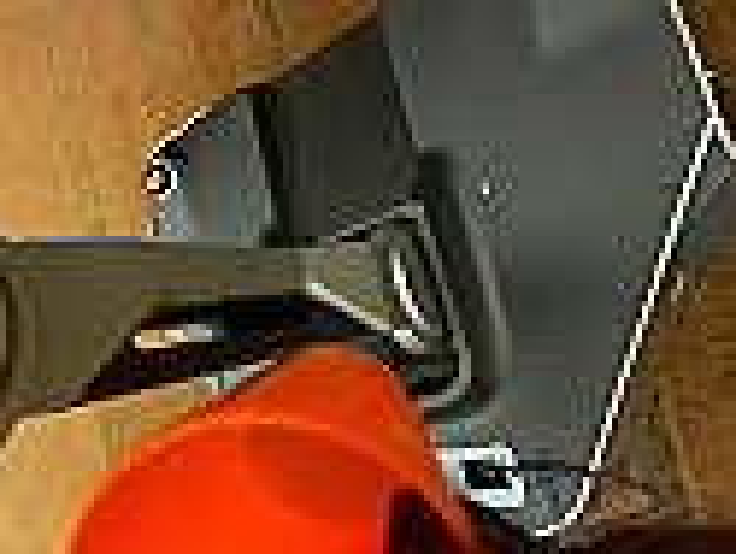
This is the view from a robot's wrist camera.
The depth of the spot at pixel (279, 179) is 631 mm.
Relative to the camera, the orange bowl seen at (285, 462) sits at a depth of 166 mm.
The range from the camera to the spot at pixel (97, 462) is 1404 mm.
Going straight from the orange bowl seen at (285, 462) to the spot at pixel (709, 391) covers 671 mm.
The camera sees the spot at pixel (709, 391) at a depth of 662 mm.
